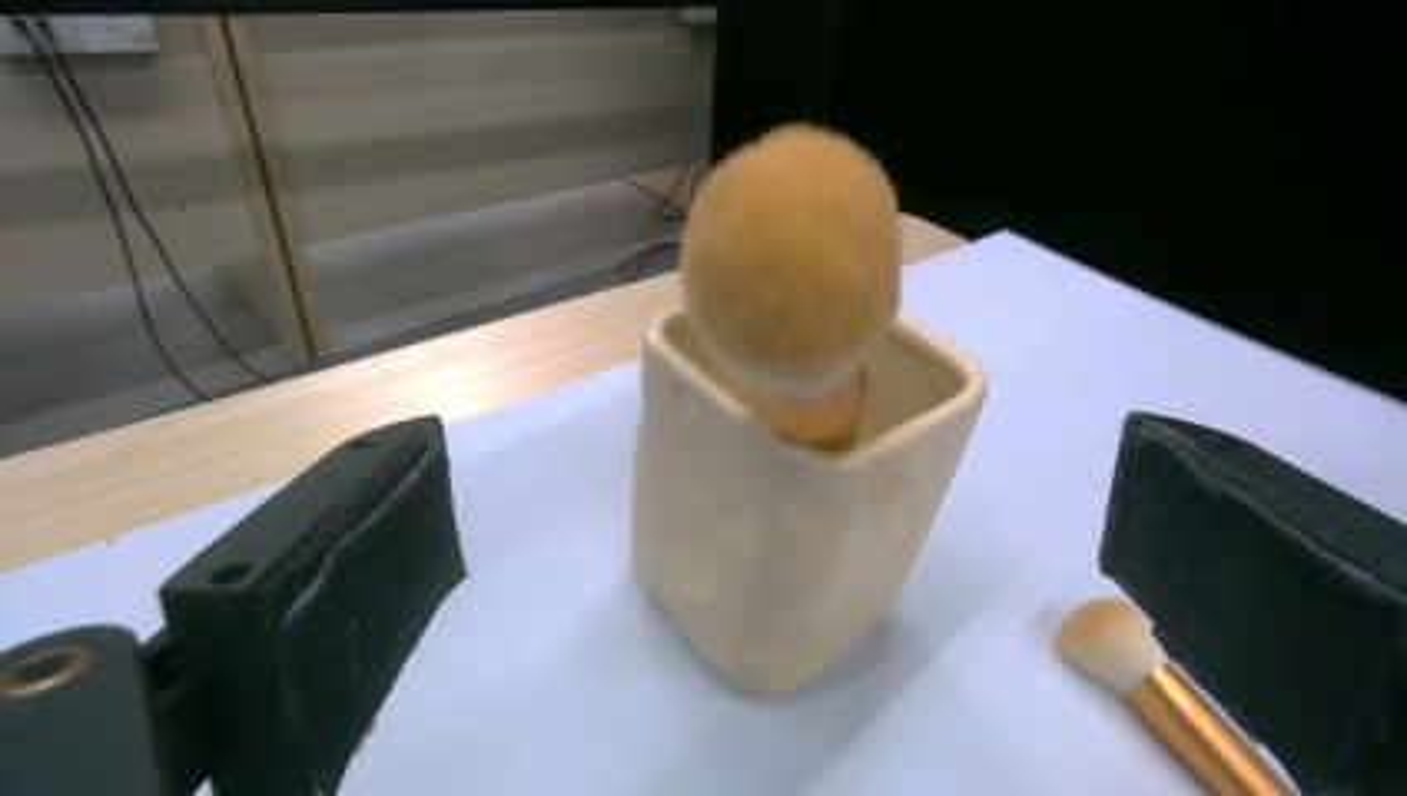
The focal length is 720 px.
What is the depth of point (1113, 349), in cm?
45.0
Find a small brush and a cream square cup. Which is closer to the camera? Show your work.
Small brush: at (788, 247), depth ≈ 11.7 cm
Cream square cup: at (778, 529), depth ≈ 18.6 cm
Compare the depths: 11.7 < 18.6
Closer to the camera: small brush
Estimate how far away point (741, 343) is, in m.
0.129
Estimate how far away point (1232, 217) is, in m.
0.772
